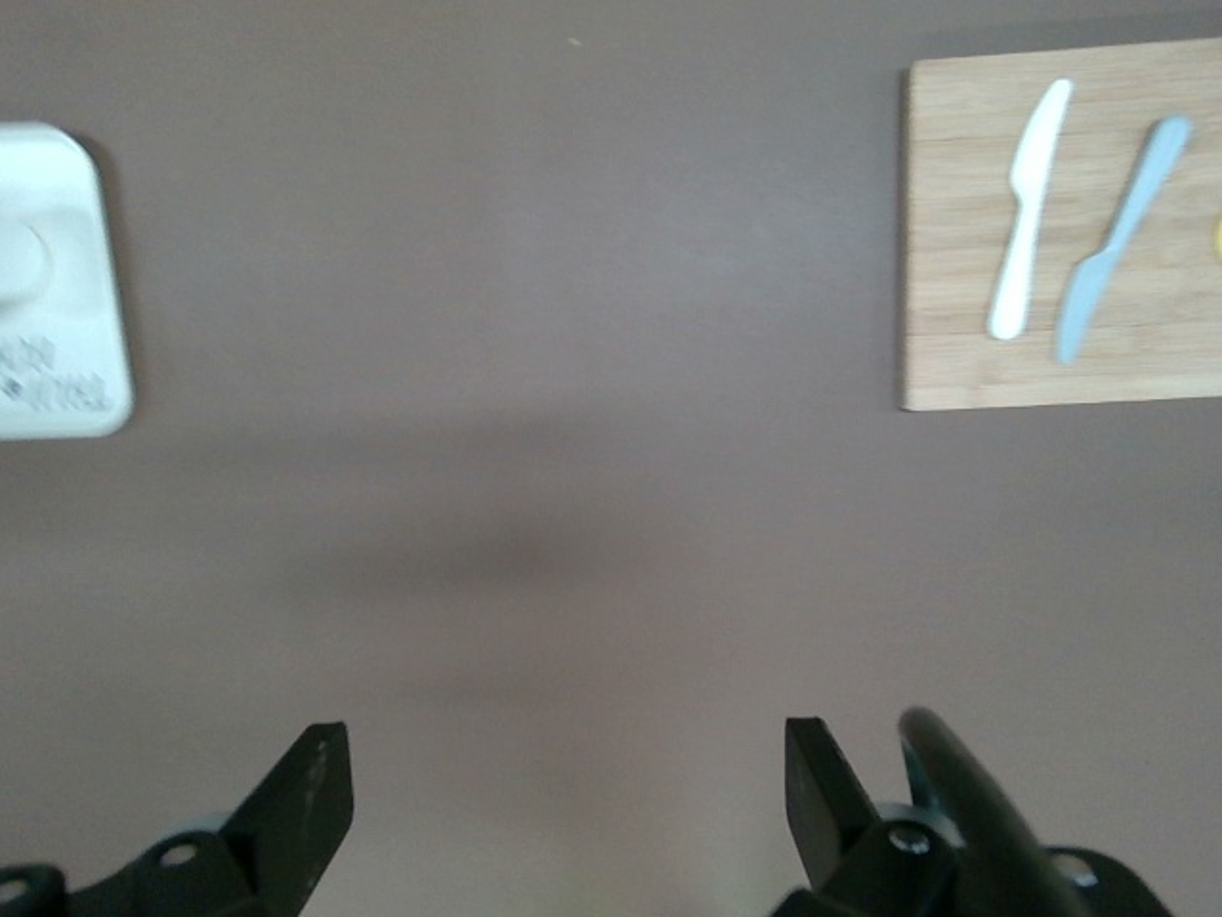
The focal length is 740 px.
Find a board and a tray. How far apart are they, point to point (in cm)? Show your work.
Board: at (953, 344), depth ≈ 53.0 cm
Tray: at (86, 325), depth ≈ 55.4 cm
Gap across the image ≈ 64.4 cm
Depth gap = 55.4 − 53.0 = 2.4 cm
Straight-line distance = √(gap across the image² + depth gap²) = √(64.4² + 2.4²) = 64.4 cm
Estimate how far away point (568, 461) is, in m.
0.561
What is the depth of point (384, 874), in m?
0.636
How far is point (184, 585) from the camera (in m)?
0.593
